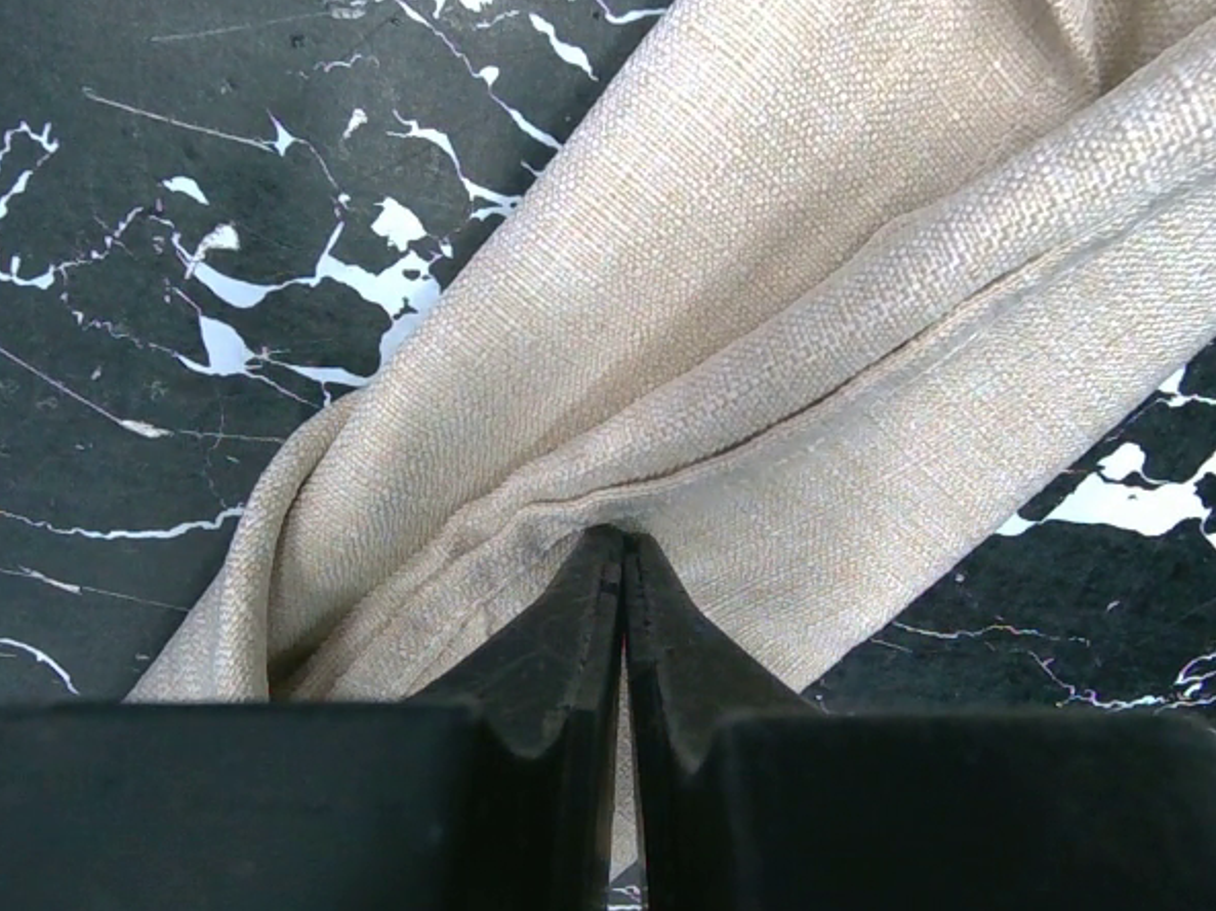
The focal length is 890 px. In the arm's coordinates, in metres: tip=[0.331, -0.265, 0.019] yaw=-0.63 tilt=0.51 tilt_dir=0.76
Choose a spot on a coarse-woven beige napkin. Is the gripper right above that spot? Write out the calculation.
Coarse-woven beige napkin: at (923, 257)
Spot straight below the gripper: (616, 525)
Offset right in the picture: about 0.035 m
Offset up in the picture: about 0.052 m
Picture right, in the arm's axes = (cos(yaw), sin(yaw)) = (cos(-0.63), sin(-0.63)) = (0.808, -0.589)
Picture up, in the arm's axes = (-sin(yaw), cos(yaw)) = (0.589, 0.808)
Move = offset right * picture right + offset up * picture up = 0.035 * (0.808, -0.589) + 0.052 * (0.589, 0.808) = (0.059, 0.021) m
Target = tip + move = (0.331, -0.265) + (0.059, 0.021) = (0.390, -0.244) m
Distance to move = sqrt(0.059^2 + 0.021^2) = 0.063 m
Lined up (within 0.02 m)? 0.063 >= 0.02, so no
